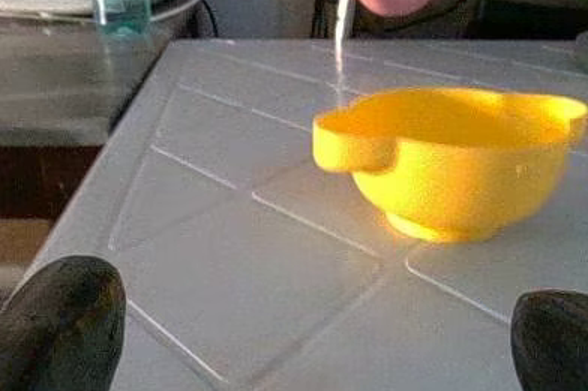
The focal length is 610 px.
> Planning a pinch grasp on the bowl: how wide is it in mm?
Looks like 109 millimetres.
